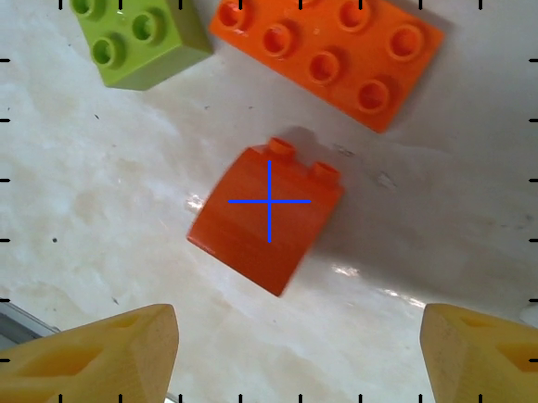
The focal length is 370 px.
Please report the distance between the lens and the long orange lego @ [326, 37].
The long orange lego @ [326, 37] sits about 0.103 m away.
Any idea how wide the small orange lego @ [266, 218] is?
Roughly 0.032 m.
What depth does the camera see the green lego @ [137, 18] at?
About 0.105 m.
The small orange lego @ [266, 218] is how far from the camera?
It's roughly 0.102 m from the lens.
